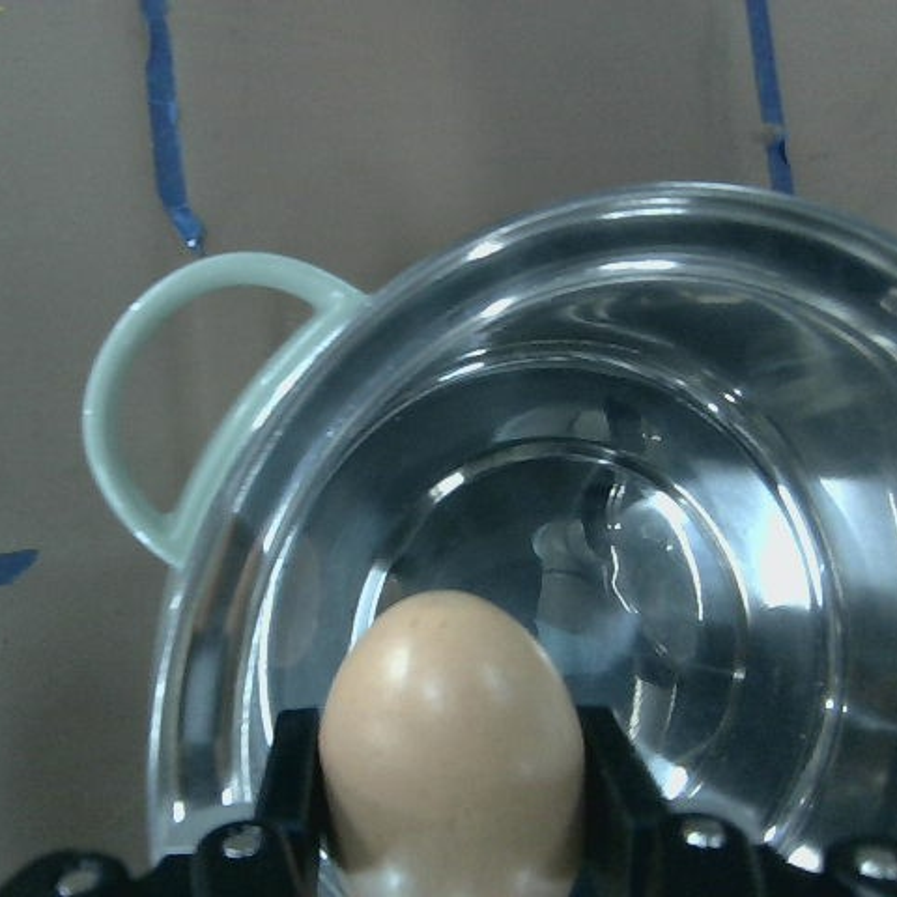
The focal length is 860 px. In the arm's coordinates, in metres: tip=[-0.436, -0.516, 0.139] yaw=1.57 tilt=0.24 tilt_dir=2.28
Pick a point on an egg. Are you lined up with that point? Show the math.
Egg: pixel (449, 739)
Spot straight below the gripper: (443, 761)
Offset right in the image: about -0.008 m
Offset up in the image: about 0.014 m
Image right, in the arm's axes = (cos(yaw), sin(yaw)) = (cos(1.57), sin(1.57)) = (0.001, 1.000)
Image up, in the arm's axes = (-sin(yaw), cos(yaw)) = (-1.000, 0.001)
Move = offset right * image right + offset up * image up = -0.008 * (0.001, 1.000) + 0.014 * (-1.000, 0.001) = (-0.014, -0.008) m
Goal = tip + move = (-0.436, -0.516) + (-0.014, -0.008) = (-0.450, -0.524) m
Length of the move = sqrt((-0.014)^2 + (-0.008)^2) = 0.016 m
Lined up (within 0.02 m)? 0.016 < 0.02, so yes
